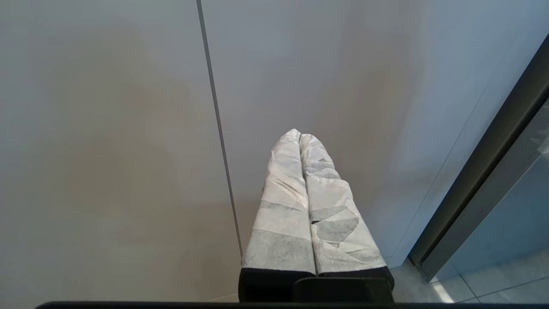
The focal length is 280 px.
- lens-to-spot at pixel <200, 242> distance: 58.4 centimeters
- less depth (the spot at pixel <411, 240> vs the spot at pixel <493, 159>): The spot at pixel <493, 159>
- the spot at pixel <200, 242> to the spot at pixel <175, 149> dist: 25.8 centimeters
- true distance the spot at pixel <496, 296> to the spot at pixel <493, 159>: 57.3 centimeters
